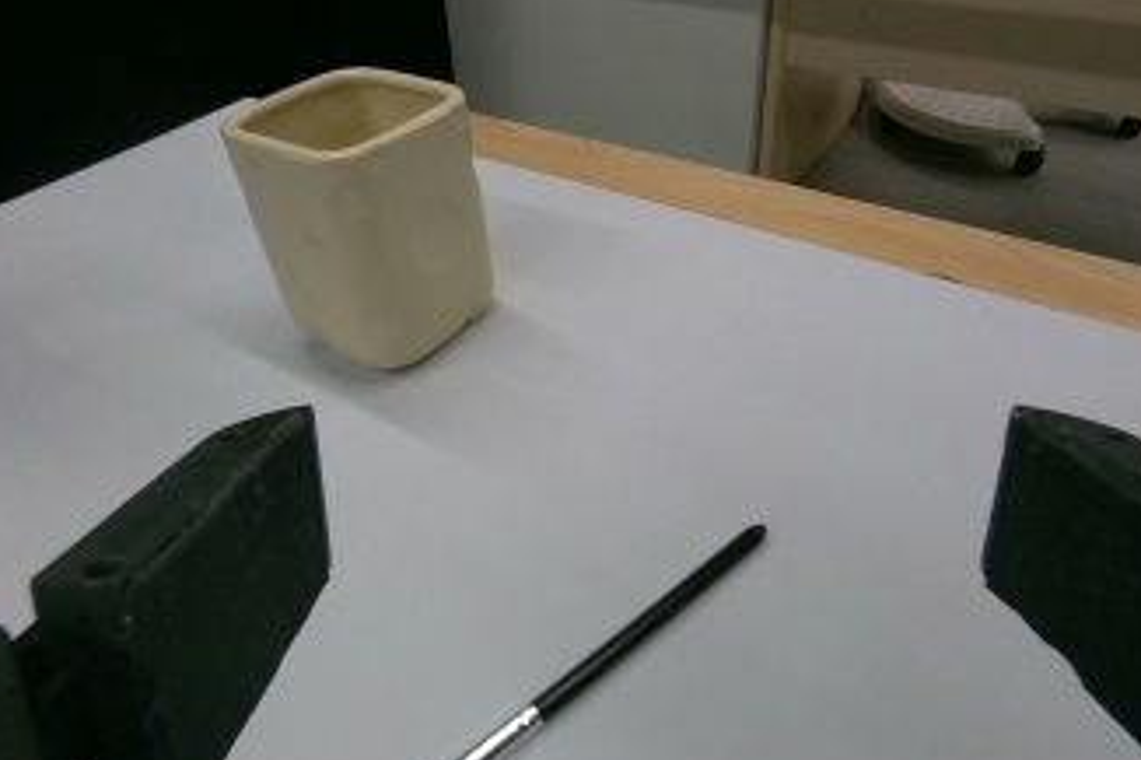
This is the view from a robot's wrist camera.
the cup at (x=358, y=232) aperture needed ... 0.10 m
